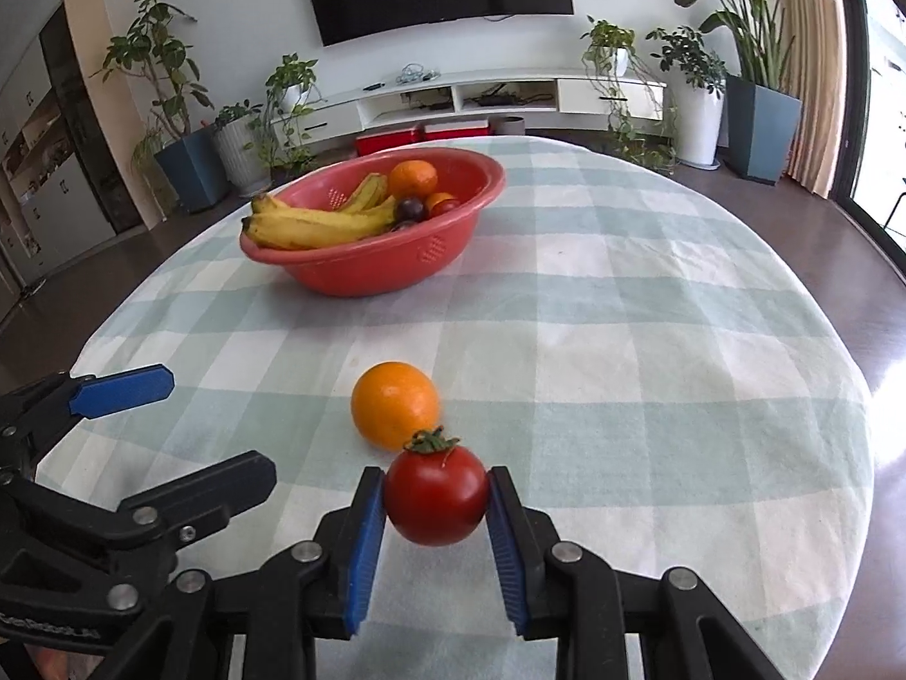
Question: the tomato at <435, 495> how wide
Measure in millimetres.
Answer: 30mm

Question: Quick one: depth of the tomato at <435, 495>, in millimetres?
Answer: 103mm

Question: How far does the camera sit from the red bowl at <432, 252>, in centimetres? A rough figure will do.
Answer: 23cm

